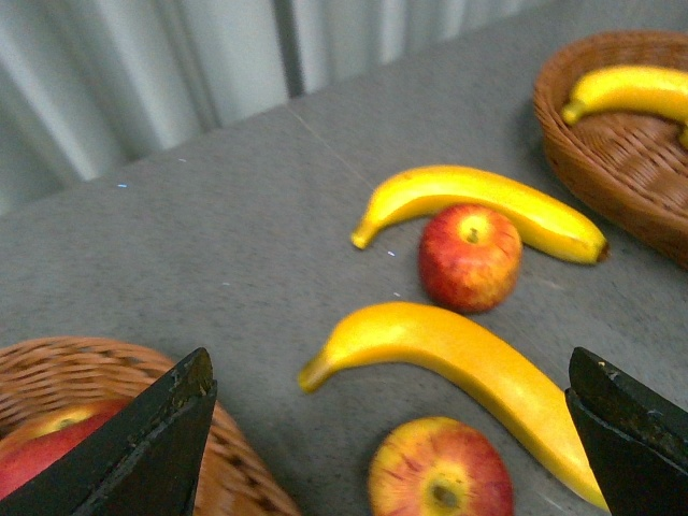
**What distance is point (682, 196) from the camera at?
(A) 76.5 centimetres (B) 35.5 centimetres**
(B)

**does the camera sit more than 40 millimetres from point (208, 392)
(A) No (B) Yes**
(B)

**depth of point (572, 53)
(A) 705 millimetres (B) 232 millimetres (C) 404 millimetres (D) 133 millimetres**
(C)

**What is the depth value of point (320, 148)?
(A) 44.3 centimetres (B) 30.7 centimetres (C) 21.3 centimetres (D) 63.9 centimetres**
(A)

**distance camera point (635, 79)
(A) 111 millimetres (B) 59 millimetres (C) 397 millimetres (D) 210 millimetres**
(C)

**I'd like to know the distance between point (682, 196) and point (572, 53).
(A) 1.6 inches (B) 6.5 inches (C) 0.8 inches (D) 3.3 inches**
(B)

